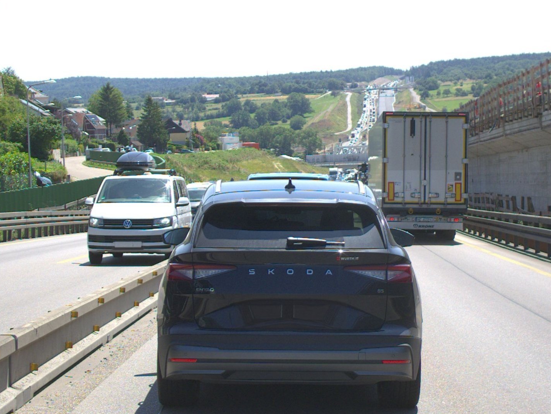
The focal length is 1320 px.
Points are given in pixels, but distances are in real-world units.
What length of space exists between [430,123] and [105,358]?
28.3 metres

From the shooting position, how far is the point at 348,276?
26.9ft

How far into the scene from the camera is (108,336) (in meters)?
13.0

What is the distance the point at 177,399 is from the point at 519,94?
48.3 meters

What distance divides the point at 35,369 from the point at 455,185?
101 feet

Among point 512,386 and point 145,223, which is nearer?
point 512,386

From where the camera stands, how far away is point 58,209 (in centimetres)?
5312

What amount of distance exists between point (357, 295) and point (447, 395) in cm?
220

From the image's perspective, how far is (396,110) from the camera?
39658 mm

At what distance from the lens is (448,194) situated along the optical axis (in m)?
39.6

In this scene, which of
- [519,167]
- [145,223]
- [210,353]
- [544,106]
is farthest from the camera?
[519,167]

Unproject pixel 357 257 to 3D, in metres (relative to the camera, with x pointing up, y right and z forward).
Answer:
(-0.31, 0.51, 8.18)

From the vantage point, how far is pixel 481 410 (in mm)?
9368

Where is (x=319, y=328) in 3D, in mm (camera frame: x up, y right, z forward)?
(-747, 276, 8190)

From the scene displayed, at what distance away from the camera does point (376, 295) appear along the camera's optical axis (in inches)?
322

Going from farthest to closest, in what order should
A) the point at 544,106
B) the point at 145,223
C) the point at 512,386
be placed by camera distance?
the point at 544,106 → the point at 145,223 → the point at 512,386

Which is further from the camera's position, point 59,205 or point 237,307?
point 59,205

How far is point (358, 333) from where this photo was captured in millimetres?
8202

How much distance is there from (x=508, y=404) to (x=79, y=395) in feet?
10.5

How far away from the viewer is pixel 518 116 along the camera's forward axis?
56.4 m

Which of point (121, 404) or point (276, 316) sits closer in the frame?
point (276, 316)

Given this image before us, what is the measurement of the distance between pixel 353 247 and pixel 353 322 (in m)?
0.46

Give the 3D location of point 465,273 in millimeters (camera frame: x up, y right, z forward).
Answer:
(-1249, 3612, 25051)
